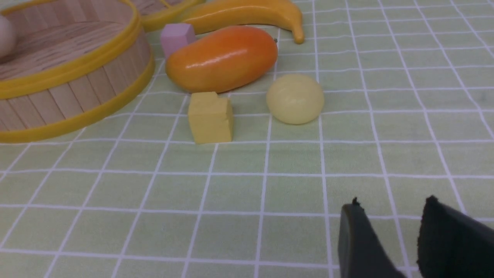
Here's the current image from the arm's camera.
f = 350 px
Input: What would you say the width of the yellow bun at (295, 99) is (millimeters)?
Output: I'd put it at 54 mm.
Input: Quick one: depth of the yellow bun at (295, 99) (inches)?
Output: It's roughly 12.6 in from the lens.
